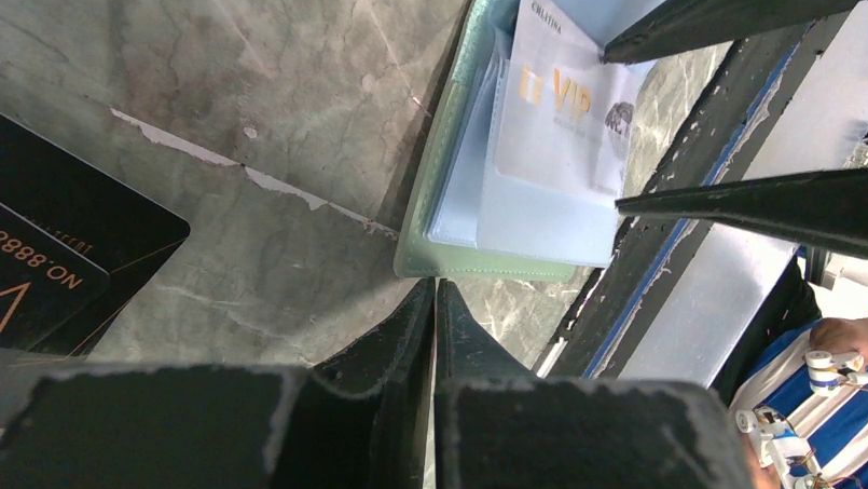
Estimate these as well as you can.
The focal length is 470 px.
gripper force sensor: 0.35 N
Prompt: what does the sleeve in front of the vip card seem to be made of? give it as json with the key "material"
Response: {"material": "clear plastic"}

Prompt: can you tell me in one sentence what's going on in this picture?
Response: a gripper with dark fingers is over a grey marbled surface with some cards and a green holder on it, and part of a person shows at the right edge.

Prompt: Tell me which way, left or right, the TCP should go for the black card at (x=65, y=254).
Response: left

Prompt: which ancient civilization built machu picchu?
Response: the inca

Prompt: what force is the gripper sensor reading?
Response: 0.35 N

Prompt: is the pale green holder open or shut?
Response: looks open

